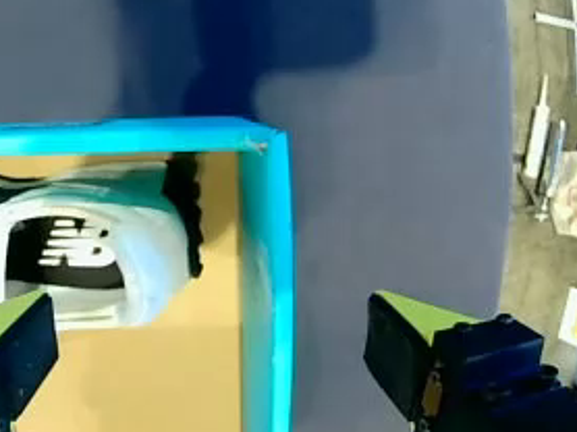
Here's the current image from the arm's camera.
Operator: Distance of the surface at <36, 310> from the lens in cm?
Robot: 9.5
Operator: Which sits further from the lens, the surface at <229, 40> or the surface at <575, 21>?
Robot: surface at <575, 21>
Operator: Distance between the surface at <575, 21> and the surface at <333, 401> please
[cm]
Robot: 149.7
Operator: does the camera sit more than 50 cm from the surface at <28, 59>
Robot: Nope.
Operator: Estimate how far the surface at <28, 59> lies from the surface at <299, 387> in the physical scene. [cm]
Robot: 34.1
